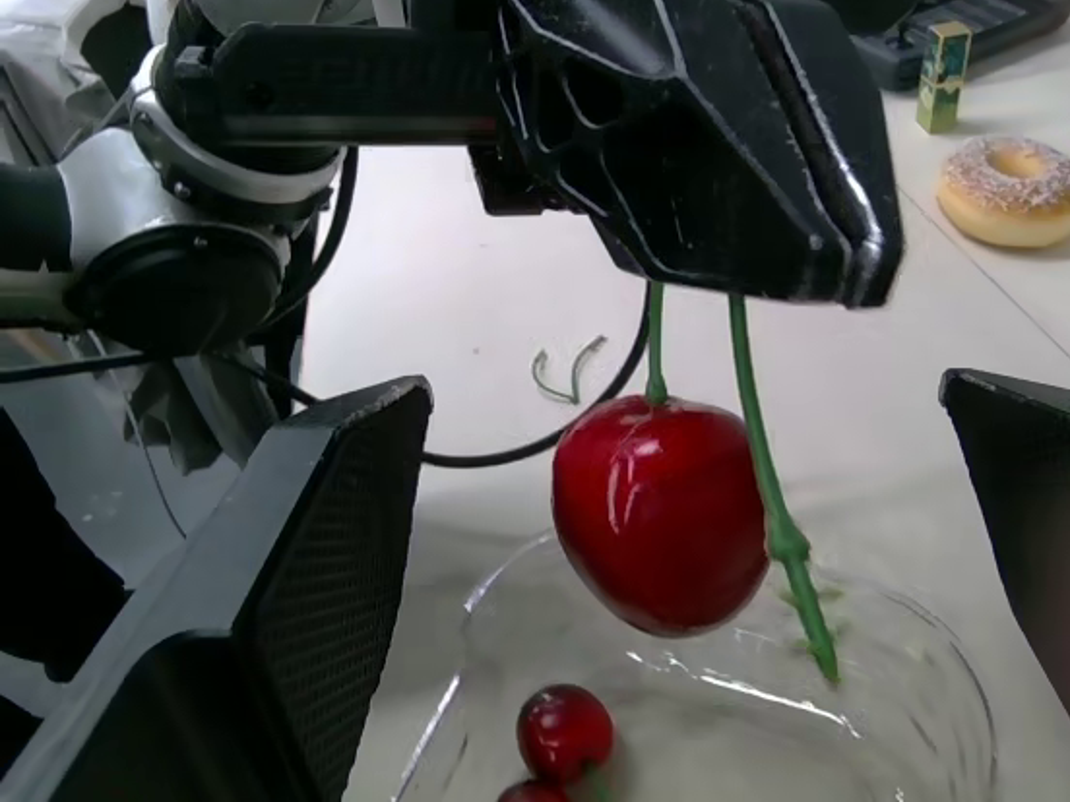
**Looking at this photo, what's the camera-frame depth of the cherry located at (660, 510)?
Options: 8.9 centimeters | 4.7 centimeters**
8.9 centimeters

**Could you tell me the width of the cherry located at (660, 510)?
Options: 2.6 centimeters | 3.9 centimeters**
2.6 centimeters

